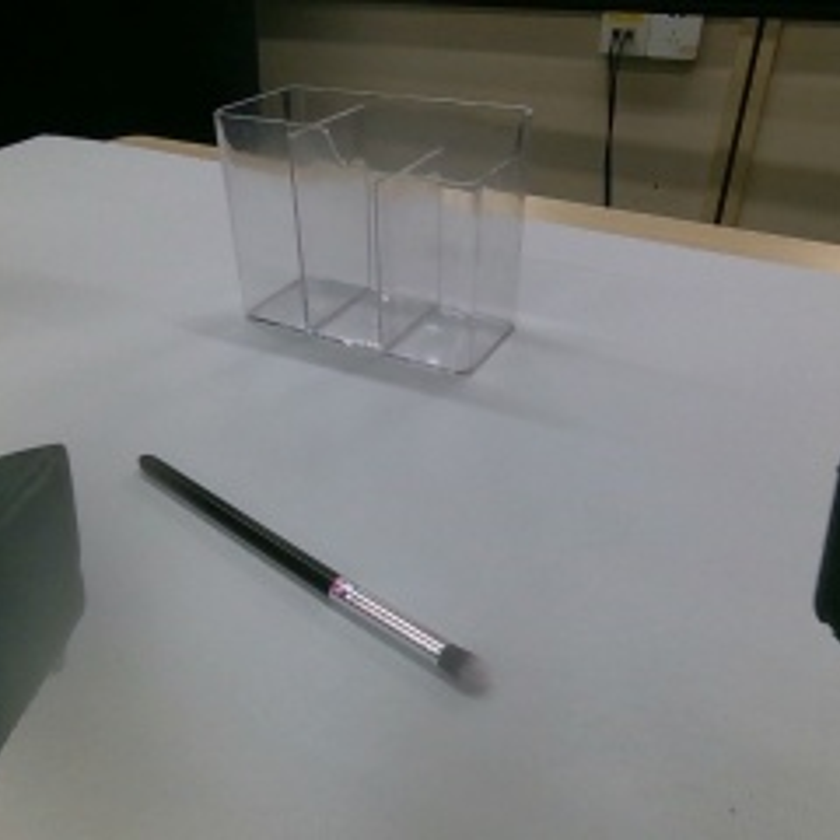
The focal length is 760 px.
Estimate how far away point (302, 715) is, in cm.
19.7
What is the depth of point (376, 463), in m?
0.283
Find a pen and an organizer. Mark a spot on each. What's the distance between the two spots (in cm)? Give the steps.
Pen: pixel (442, 656), depth ≈ 20.6 cm
Organizer: pixel (376, 183), depth ≈ 30.1 cm
Gap in the image plane ≈ 15.8 cm
Depth gap = 30.1 − 20.6 = 9.5 cm
Distance = √(gap in the image plane² + depth gap²) = √(15.8² + 9.5²) = 18.4 cm
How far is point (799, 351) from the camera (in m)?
0.336
